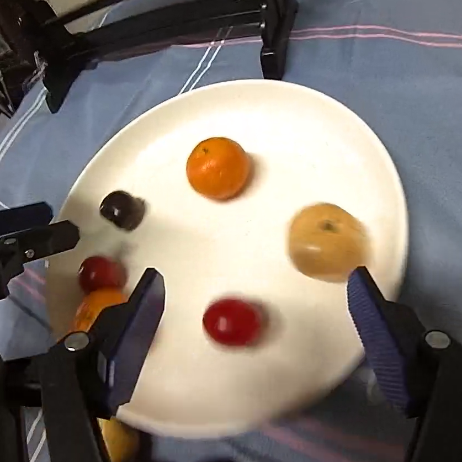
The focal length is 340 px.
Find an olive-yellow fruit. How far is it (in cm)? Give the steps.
Pixel: (328, 243)
Edges: (287, 242), (367, 242)
Span in pixels = 367 - 287 = 80 px
Actual span ≈ 4.4 cm
Distance = focal length * actual span / span in pixels = 340 * 4.4 / 80 = 18.7 cm
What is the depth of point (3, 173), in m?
0.374
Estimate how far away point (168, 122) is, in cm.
28.5
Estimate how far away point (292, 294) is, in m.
0.193
